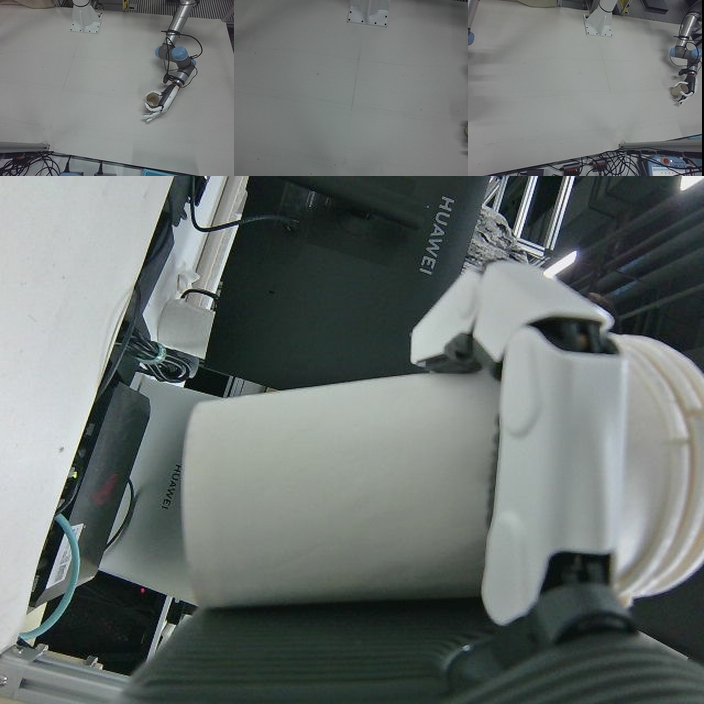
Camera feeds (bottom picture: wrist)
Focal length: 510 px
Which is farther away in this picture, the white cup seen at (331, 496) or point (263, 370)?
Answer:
point (263, 370)
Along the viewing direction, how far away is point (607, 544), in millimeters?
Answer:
~84 mm
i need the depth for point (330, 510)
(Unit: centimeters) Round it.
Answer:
~11 cm
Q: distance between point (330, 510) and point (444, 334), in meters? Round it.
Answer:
~0.05 m
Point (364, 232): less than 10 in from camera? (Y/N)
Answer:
N
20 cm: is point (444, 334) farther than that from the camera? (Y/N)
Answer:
N
